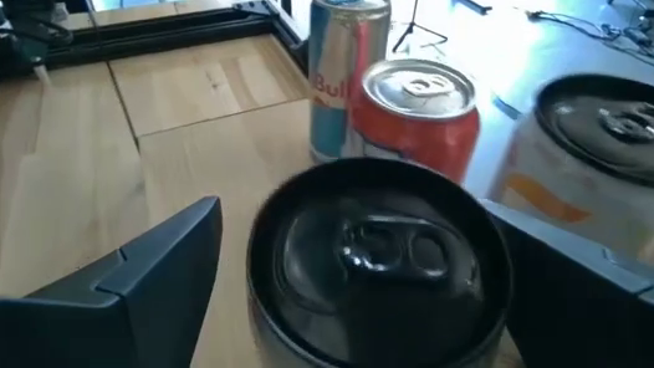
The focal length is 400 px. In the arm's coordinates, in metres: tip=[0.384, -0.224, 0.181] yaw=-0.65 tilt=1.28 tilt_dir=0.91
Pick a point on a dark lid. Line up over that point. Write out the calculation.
Dark lid: at (381, 255)
Going straight down, the gripper lands at: (354, 214)
Error right in the picture ~ 0.003 m
Error up in the picture ~ -0.022 m
Picture right, in the arm's axes = (cos(yaw), sin(yaw)) = (cos(-0.65), sin(-0.65)) = (0.796, -0.605)
Picture up, in the arm's axes = (-sin(yaw), cos(yaw)) = (0.605, 0.796)
Move = error right * picture right + error up * picture up = 0.003 * (0.796, -0.605) + (-0.022) * (0.605, 0.796) = (-0.011, -0.019) m
Goal = tip + move = (0.384, -0.224) + (-0.011, -0.019) = (0.373, -0.243) m
Distance to move = sqrt((-0.011)**2 + (-0.019)**2) = 0.022 m
Lined up already (within 0.02 m)? 0.022 >= 0.02, so no
